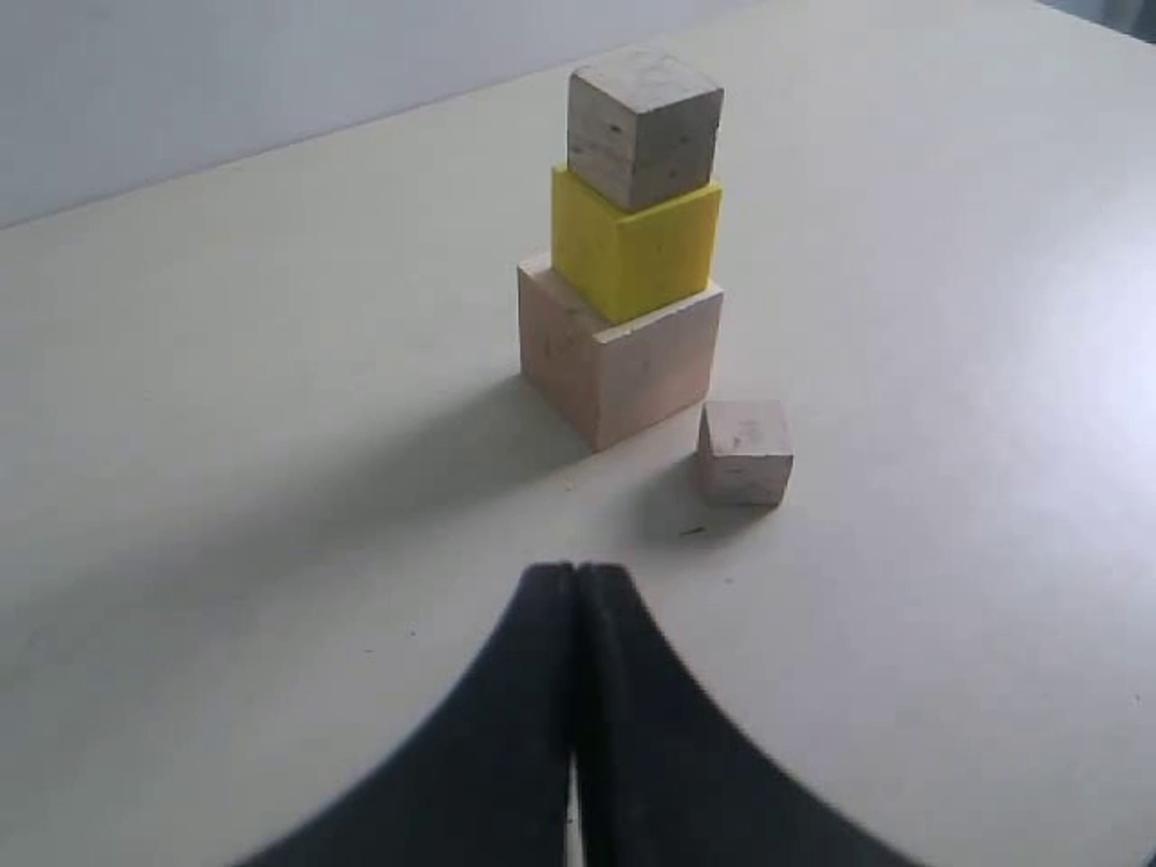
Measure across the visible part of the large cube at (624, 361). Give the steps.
Real span: about 10.9 cm
Endpoints: (520, 343), (709, 376)
Apparent span = sqrt((709 - 520)^2 + (376 - 343)^2) = 192 px
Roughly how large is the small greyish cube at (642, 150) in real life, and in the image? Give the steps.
Real span: about 7.1 cm
Endpoints: (640, 209), (647, 52)
Apparent span = sqrt((647 - 640)^2 + (209 - 52)^2) = 157 px
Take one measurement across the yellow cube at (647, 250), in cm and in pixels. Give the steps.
Real span: about 8.0 cm
Endpoints: (553, 241), (711, 257)
Apparent span = sqrt((711 - 553)^2 + (257 - 241)^2) = 159 px
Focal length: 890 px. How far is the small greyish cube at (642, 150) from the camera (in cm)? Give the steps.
Distance = focal length * real span / apparent span = 890 * 7.1 / 157 = 40.2 cm
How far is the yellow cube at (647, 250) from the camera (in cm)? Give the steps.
Distance = focal length * real span / apparent span = 890 * 8.0 / 159 = 44.8 cm
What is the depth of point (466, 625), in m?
0.41
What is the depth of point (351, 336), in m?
0.56
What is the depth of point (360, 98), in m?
0.73
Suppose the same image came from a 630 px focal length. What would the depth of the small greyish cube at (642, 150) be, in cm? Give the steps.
Distance = focal length * real span / apparent span = 630 * 7.1 / 157 = 28.5 cm
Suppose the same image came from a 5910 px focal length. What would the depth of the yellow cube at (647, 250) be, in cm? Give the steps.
Distance = focal length * real span / apparent span = 5910 * 8.0 / 159 = 297.4 cm
